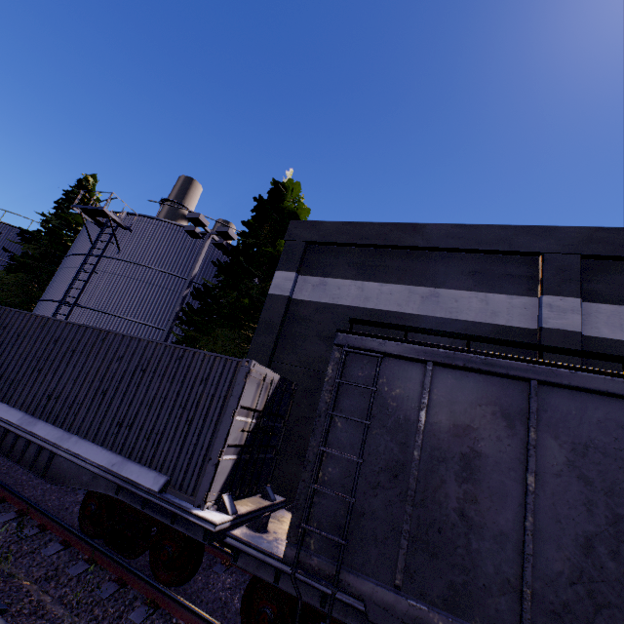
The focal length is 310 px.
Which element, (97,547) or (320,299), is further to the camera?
(320,299)

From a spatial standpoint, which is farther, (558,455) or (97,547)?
(97,547)

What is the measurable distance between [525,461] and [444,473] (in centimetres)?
100

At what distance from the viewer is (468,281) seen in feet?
33.7

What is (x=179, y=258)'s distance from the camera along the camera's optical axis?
1797 cm

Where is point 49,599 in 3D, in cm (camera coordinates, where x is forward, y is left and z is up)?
(473, 399, -436)

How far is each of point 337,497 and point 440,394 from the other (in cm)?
209

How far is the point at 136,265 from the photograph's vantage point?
17.5 meters

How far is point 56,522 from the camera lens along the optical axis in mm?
6262

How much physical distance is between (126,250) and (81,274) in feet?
9.56

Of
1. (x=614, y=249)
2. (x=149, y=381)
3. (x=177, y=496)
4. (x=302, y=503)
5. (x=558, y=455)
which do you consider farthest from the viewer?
(x=614, y=249)

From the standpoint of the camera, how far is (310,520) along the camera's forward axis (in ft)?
14.6

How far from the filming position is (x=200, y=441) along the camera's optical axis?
19.3ft

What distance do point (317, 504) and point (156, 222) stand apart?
61.0 feet

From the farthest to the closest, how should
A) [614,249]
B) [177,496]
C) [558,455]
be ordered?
[614,249], [177,496], [558,455]

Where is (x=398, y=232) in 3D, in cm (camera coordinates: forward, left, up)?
(1150, -318, 293)

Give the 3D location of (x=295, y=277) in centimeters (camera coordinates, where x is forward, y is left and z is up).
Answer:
(1223, 63, 136)

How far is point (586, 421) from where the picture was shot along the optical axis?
3936 mm

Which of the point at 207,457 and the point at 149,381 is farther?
the point at 149,381

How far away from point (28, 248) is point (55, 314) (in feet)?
41.2

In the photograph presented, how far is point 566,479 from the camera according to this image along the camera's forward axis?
3.78 m

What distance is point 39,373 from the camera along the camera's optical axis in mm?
7992

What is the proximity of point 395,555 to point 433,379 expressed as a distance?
2.33 m
